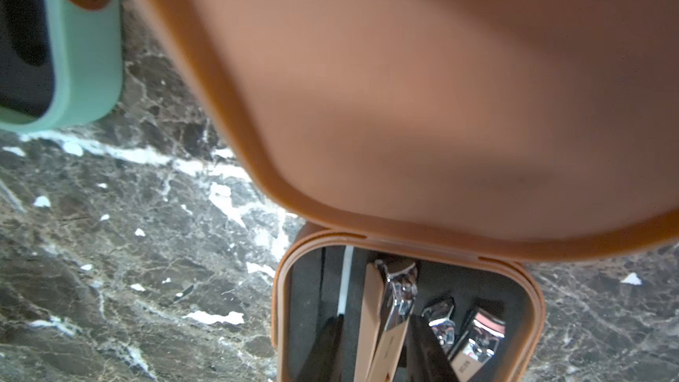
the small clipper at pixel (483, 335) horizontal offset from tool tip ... right: 4.4 cm
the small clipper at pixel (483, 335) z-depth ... 10.8 cm
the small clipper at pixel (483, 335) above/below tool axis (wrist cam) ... down: 1.3 cm
